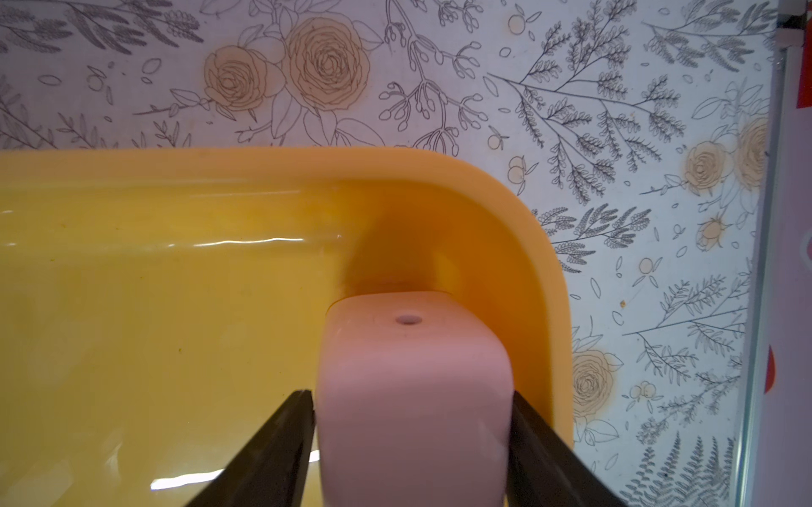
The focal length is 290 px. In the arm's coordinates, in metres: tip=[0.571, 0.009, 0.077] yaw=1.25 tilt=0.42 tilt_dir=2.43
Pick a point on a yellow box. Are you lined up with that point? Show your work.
Yellow box: pixel (263, 161)
Going straight down, the gripper lands at: (402, 411)
Offset right in the picture ≈ -0.037 m
Offset up in the picture ≈ 0.072 m
Picture right, in the arm's axes = (cos(yaw), sin(yaw)) = (cos(1.25), sin(1.25)) = (0.315, 0.949)
Picture up, in the arm's axes = (-sin(yaw), cos(yaw)) = (-0.949, 0.315)
Move = offset right · picture right + offset up · picture up = -0.037 · (0.315, 0.949) + 0.072 · (-0.949, 0.315) = (-0.080, -0.012) m
New position = tip + move = (0.571, 0.009) + (-0.080, -0.012) = (0.491, -0.003) m
Length of the move = √((-0.080)² + (-0.012)²) = 0.081 m
Lined up (within 0.02 m)? 0.081 ≥ 0.02, so no
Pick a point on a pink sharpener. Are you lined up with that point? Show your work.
Pink sharpener: pixel (413, 351)
Going straight down, the gripper lands at: (402, 411)
Offset right in the picture ≈ -0.001 m
Offset up in the picture ≈ 0.028 m
Picture right, in the arm's axes = (cos(yaw), sin(yaw)) = (cos(1.25), sin(1.25)) = (0.315, 0.949)
Picture up, in the arm's axes = (-sin(yaw), cos(yaw)) = (-0.949, 0.315)
Move = offset right · picture right + offset up · picture up = -0.001 · (0.315, 0.949) + 0.028 · (-0.949, 0.315) = (-0.027, 0.008) m
New position = tip + move = (0.571, 0.009) + (-0.027, 0.008) = (0.544, 0.017) m
Length of the move = √((-0.027)² + 0.008²) = 0.028 m
Lined up (within 0.02 m)? 0.028 ≥ 0.02, so no
